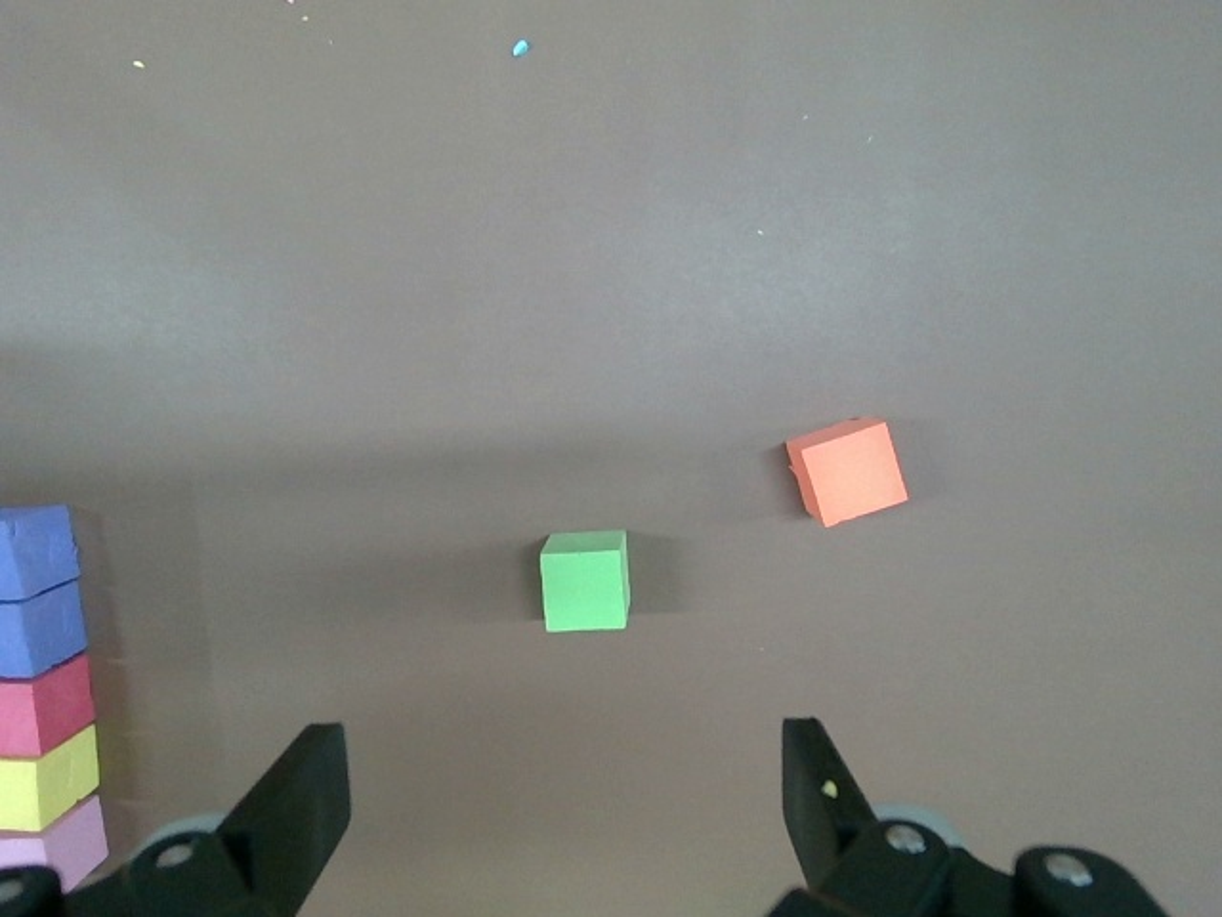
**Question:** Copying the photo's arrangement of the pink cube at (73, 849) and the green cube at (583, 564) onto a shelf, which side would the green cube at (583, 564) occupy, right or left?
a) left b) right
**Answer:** b

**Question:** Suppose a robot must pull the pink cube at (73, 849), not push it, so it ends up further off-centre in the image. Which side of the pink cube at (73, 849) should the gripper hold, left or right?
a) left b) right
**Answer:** a

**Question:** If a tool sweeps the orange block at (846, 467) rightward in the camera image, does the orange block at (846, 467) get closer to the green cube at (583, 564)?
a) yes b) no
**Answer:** b

